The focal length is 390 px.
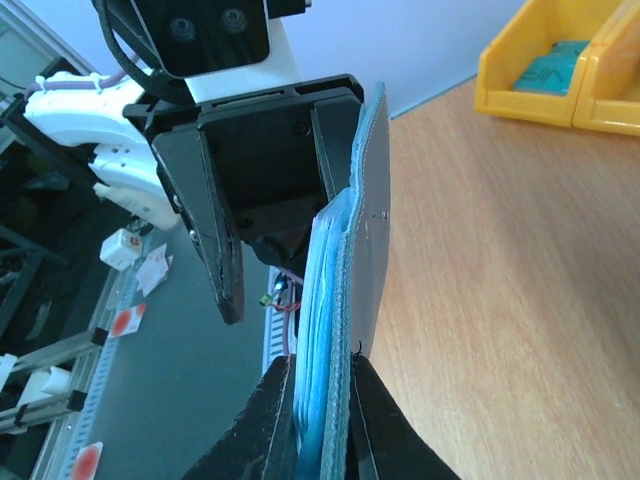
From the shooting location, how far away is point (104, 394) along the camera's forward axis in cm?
63.2

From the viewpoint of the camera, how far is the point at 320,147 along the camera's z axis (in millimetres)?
153

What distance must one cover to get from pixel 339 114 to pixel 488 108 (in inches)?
15.55

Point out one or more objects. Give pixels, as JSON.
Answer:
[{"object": "slate-blue card holder", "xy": [369, 190]}]

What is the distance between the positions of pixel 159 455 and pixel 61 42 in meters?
0.612

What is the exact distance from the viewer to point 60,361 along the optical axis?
75.4 centimetres

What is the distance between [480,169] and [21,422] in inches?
33.82

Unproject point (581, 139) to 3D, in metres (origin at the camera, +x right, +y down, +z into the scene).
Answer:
(0.285, -0.105, 0.420)

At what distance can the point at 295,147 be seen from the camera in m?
0.179

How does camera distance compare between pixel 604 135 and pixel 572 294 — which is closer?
pixel 572 294

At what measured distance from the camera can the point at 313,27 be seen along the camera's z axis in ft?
1.940

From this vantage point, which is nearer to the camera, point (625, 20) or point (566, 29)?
point (625, 20)

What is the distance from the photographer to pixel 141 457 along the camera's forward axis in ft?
1.682

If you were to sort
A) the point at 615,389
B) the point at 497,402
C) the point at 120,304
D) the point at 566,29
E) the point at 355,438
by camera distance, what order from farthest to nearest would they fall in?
the point at 120,304 → the point at 566,29 → the point at 497,402 → the point at 615,389 → the point at 355,438

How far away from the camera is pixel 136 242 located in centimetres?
83.1

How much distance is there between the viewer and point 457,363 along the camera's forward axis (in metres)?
0.366

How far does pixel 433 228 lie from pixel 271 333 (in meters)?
0.243

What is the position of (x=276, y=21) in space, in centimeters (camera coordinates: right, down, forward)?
(-1.5, -8.2, 14.8)
